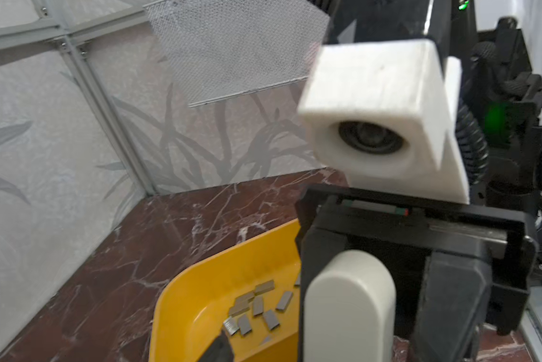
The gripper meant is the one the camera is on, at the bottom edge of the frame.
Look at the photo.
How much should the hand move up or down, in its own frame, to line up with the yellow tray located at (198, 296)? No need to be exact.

255 mm down

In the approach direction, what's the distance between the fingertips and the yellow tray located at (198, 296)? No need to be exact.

260 mm

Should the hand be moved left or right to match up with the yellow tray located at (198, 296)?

left

